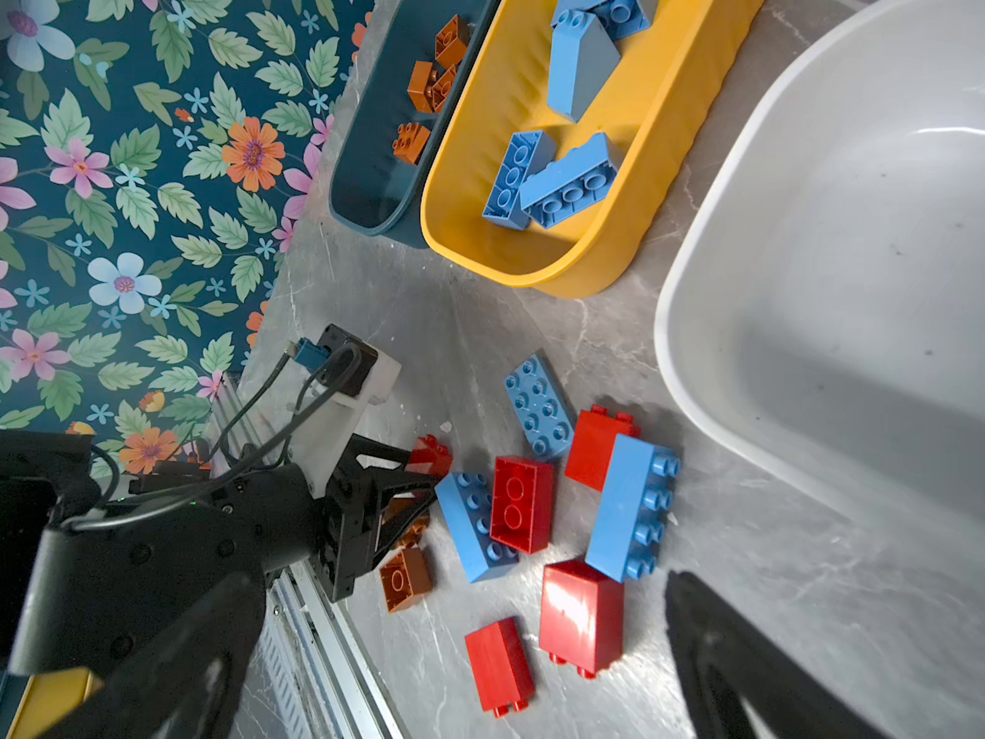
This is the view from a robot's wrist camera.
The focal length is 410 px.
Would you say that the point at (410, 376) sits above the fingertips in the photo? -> yes
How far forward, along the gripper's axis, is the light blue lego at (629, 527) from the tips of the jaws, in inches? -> 3.3
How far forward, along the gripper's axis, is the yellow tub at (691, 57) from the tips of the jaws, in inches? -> 6.7
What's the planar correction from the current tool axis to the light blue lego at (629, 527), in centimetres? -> right: 8.6; down: 6.8
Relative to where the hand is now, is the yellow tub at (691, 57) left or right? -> right
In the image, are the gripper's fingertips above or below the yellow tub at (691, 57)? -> below
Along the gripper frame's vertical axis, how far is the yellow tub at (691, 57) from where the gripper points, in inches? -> up: 4.7
